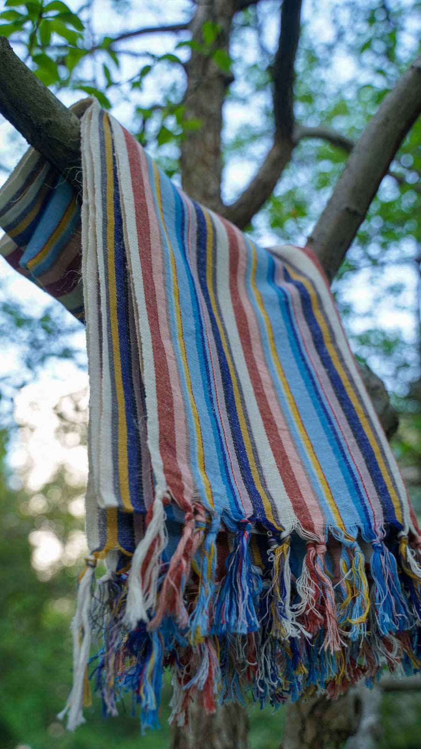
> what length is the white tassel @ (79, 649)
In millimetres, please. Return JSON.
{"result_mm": 123}
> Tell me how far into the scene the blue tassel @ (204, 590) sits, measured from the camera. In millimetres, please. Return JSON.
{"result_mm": 495}
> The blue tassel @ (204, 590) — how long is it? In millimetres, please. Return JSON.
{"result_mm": 92}
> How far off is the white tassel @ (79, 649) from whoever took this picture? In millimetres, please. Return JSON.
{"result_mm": 472}
